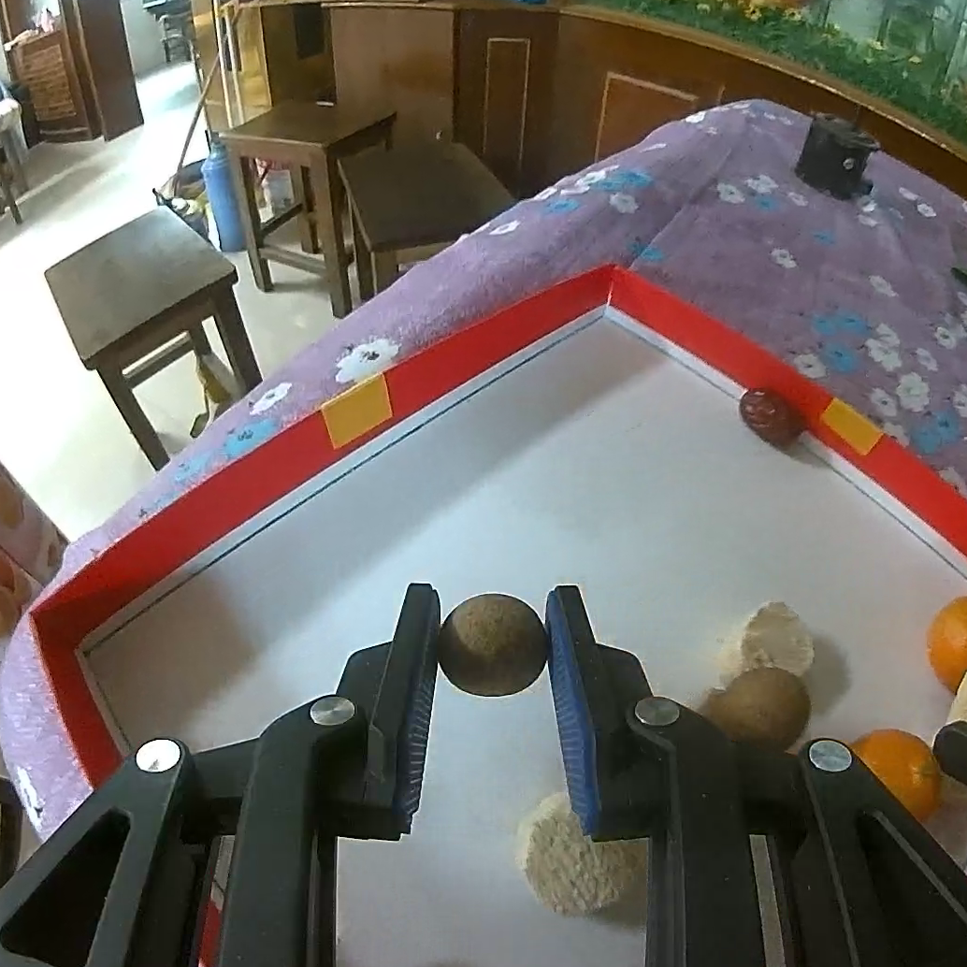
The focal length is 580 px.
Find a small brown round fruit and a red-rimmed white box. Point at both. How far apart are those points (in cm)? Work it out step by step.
Small brown round fruit: at (494, 643), depth ≈ 11.0 cm
Red-rimmed white box: at (571, 437), depth ≈ 20.9 cm
Gap in the image plane ≈ 5.4 cm
Depth gap = 20.9 - 11.0 = 9.9 cm
Total distance = √(gap in the image plane² + depth gap²) = √(5.4² + 9.9²) = 11.3 cm
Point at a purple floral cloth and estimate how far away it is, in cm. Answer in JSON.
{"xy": [852, 294], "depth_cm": 30.1}
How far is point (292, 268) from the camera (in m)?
1.519
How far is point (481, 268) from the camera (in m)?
0.270
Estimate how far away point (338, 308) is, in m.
1.374
